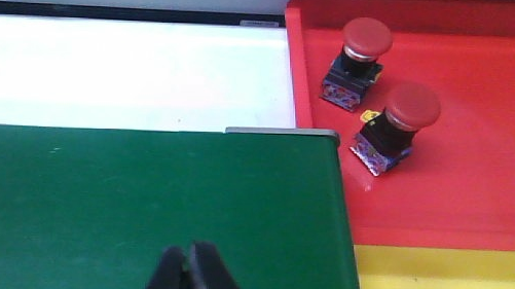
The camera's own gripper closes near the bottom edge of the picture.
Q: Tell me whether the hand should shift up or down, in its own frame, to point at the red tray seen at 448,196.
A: Down.
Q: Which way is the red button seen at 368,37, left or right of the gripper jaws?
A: Right.
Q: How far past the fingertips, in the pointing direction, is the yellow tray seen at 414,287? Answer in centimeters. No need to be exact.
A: ~21 cm.
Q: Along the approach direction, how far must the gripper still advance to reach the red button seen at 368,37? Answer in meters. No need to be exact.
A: ~0.29 m.
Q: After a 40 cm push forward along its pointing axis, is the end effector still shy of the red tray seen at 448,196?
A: No.
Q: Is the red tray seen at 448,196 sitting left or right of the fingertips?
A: Right.
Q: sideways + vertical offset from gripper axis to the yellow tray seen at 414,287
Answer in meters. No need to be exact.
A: 0.16 m to the right, 0.15 m down.
